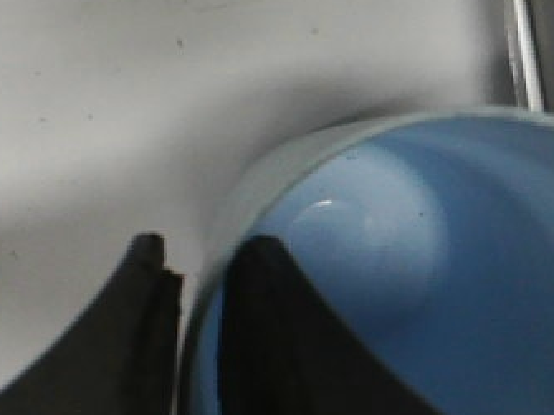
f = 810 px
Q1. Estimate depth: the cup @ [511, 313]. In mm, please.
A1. 174 mm

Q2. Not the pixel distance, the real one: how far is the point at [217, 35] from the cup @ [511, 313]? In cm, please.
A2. 8.5 cm

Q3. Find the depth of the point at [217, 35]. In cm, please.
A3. 17.8 cm

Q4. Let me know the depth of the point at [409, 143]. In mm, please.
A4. 182 mm

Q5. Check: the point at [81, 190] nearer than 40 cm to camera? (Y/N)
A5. Y

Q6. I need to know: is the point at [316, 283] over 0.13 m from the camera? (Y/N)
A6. Y

